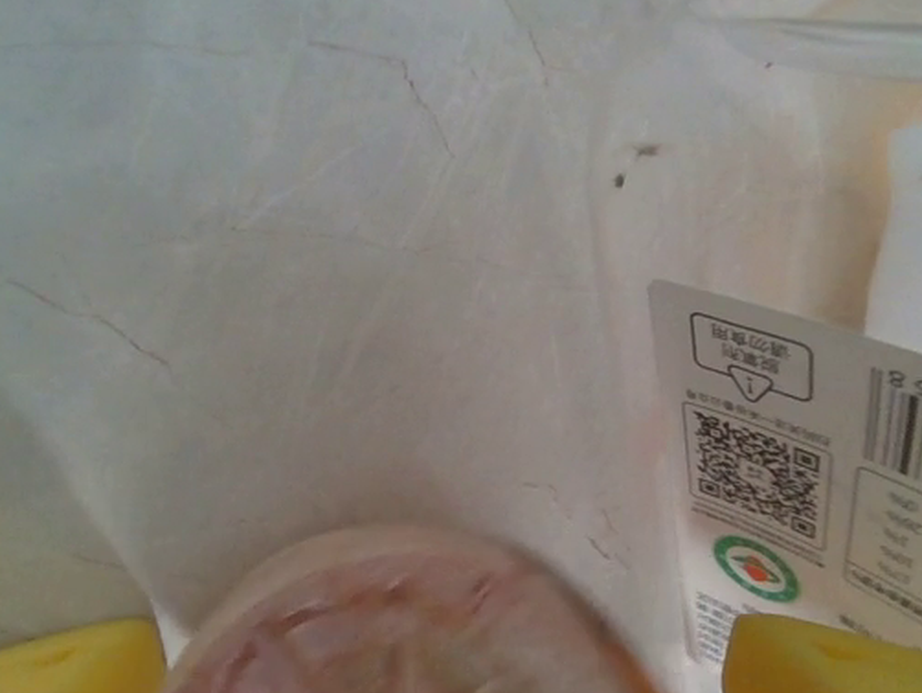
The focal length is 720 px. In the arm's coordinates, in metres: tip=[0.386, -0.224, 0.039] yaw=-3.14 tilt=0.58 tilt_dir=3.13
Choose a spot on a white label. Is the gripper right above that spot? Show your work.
White label: pixel (856, 469)
Going straight down, the gripper lands at: (397, 602)
Error right in the image ≈ 0.027 m
Error up in the image ≈ 0.035 m
Image right, in the arm's axes = (cos(yaw), sin(yaw)) = (cos(-3.14), sin(-3.14)) = (-1.000, -0.002)
Image up, in the arm's axes = (-sin(yaw), cos(yaw)) = (0.002, -1.000)
Move = error right × image right + error up × image up = 0.027 × (-1.000, -0.002) + 0.035 × (0.002, -1.000) = (-0.027, -0.035) m
Goal = tip + move = (0.386, -0.224) + (-0.027, -0.035) = (0.359, -0.259) m
Distance to move = √((-0.027)² + (-0.035)²) = 0.044 m
Lined up (within 0.02 m)? 0.044 ≥ 0.02, so no
